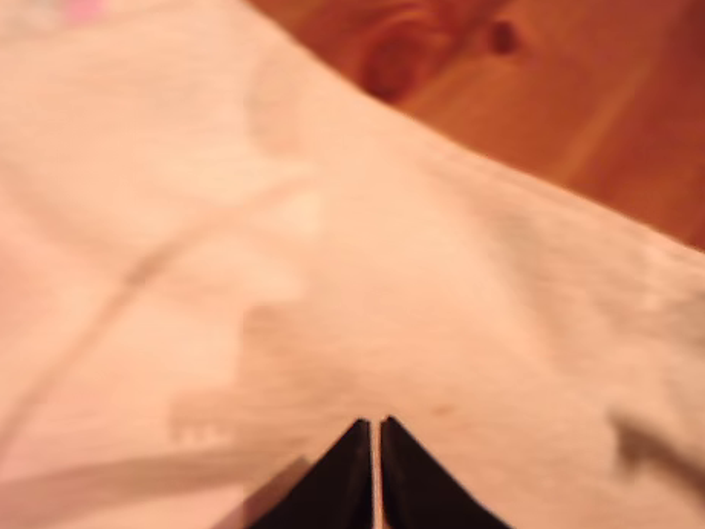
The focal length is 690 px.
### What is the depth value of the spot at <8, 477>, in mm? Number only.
138

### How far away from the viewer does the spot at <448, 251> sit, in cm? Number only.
19.3

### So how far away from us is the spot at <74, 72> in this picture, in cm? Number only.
17.8

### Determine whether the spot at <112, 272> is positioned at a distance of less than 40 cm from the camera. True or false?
True

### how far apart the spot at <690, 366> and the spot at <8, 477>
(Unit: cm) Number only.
18.2

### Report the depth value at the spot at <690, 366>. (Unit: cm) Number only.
20.4

